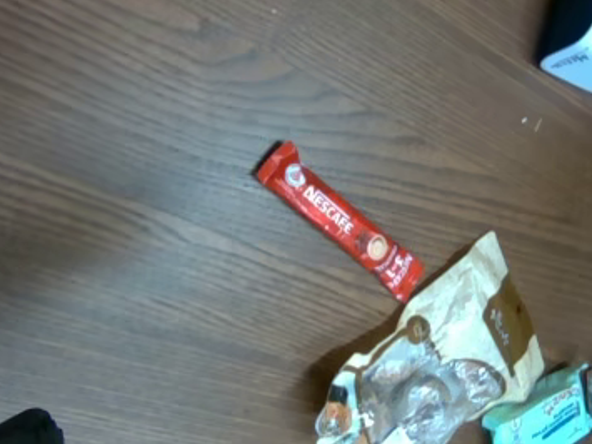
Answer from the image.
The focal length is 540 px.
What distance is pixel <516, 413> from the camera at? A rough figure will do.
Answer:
18 inches
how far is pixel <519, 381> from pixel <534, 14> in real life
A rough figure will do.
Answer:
12 inches
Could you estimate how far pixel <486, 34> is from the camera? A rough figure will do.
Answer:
17 inches
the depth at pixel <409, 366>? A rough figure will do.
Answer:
16 inches
